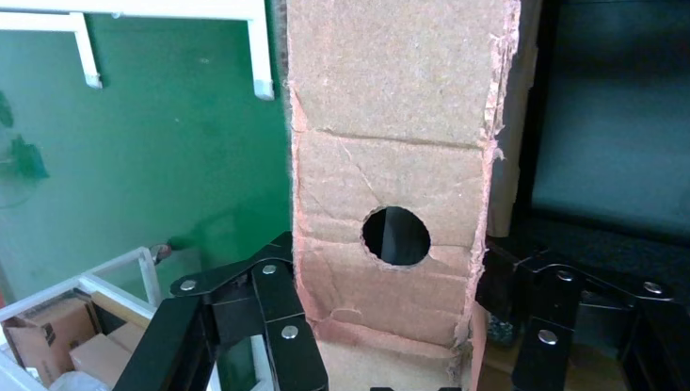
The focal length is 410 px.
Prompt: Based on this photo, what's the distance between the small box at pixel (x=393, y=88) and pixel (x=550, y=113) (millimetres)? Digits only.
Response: 264

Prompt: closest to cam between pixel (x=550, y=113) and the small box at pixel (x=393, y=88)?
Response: small box at pixel (x=393, y=88)

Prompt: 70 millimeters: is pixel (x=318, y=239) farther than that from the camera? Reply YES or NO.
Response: YES.

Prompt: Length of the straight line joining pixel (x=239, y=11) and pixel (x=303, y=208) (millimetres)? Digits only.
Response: 1129

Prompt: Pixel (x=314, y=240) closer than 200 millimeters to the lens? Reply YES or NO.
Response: YES.

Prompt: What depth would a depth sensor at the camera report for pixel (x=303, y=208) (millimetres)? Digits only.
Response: 116

